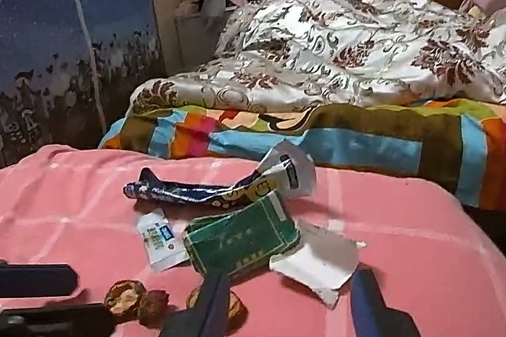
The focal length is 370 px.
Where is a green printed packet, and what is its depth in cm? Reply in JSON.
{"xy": [238, 242], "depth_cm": 19.3}
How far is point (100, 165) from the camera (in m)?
0.365
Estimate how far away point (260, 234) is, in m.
0.199
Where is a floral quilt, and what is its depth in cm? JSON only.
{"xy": [291, 50], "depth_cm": 108.7}
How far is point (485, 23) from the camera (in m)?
0.982
